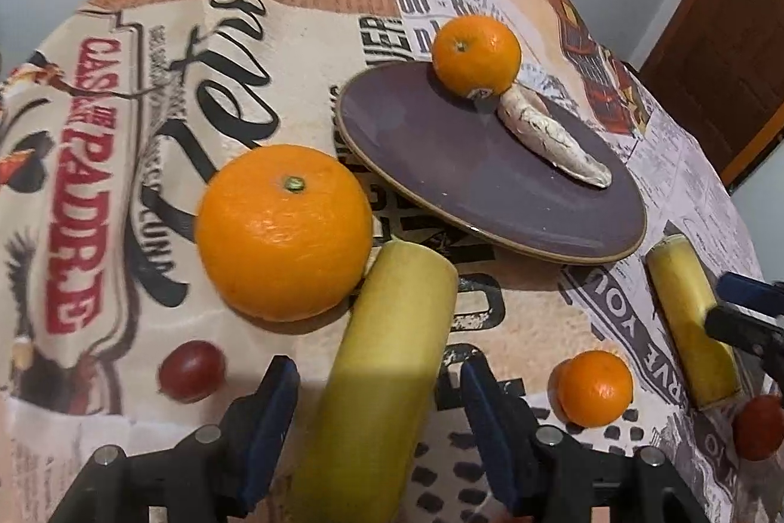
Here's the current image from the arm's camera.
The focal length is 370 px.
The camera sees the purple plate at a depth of 7.4 inches.
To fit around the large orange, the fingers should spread 2.4 inches.
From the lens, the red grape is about 4.6 inches away.
